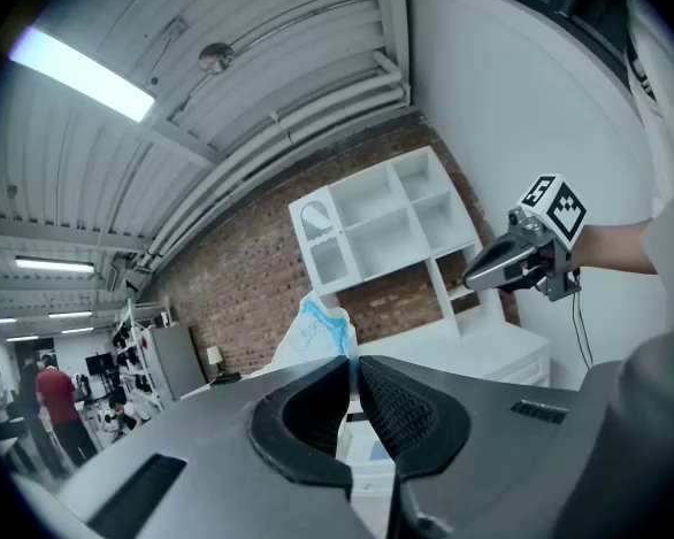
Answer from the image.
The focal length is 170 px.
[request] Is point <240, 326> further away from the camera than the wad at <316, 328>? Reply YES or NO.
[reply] YES.
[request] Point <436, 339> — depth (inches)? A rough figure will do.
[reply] It's about 36 in away.
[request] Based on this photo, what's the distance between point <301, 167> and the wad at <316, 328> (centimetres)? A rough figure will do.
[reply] About 173 cm.
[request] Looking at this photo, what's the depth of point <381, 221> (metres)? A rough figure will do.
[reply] 1.05 m from the camera.
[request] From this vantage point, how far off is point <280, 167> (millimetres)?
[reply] About 1530 mm.
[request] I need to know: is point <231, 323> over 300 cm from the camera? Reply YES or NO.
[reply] NO.
